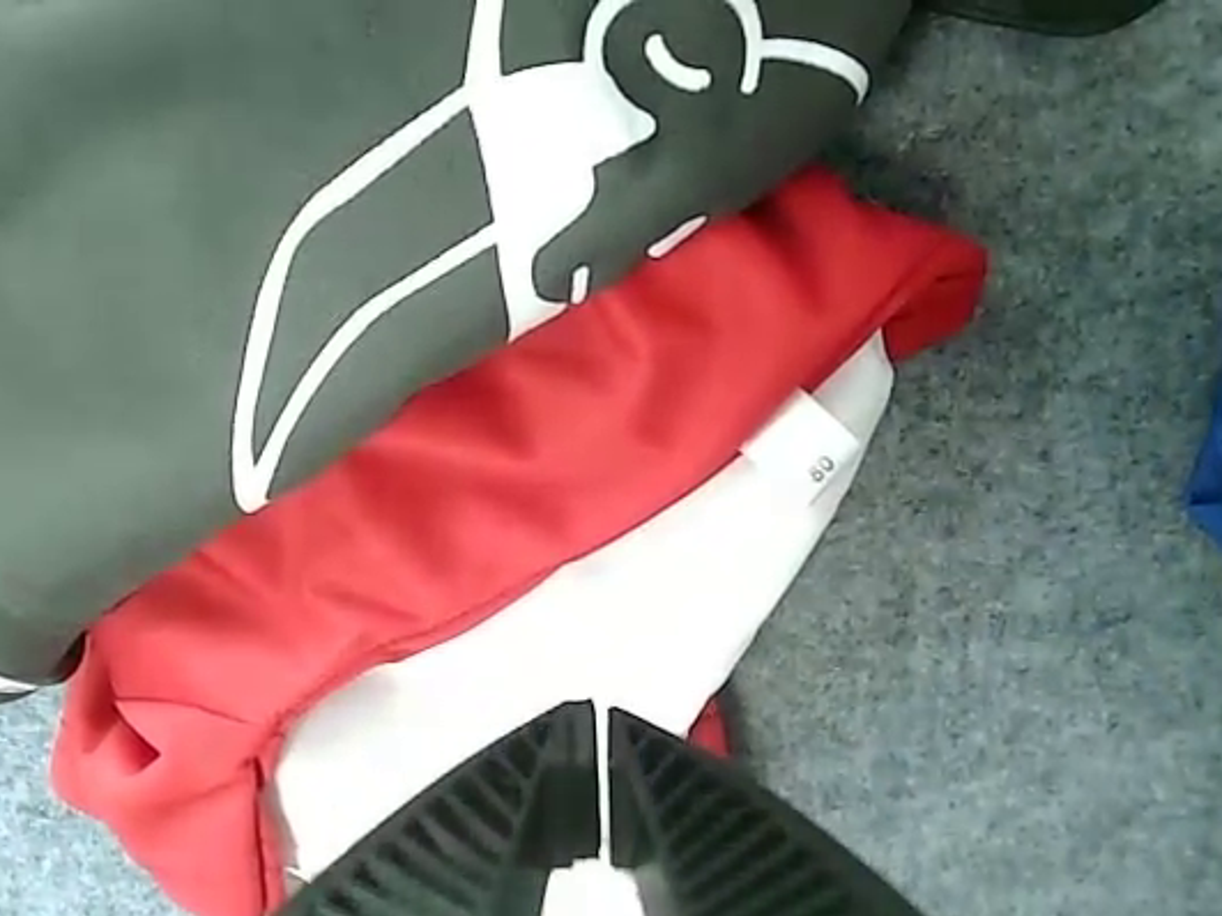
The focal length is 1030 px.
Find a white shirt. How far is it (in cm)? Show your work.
Pixel: (617, 608)
Edges: (290, 855), (845, 493)
Size in the image = √((845 - 290)² + (855 - 493)²) = 663 px
Real size ≈ 12.7 cm
Depth = focal length × real size / size in the image = 1030 × 12.7 / 663 = 19.7 cm
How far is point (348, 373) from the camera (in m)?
0.16
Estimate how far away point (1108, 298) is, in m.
0.21
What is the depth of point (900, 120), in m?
0.21
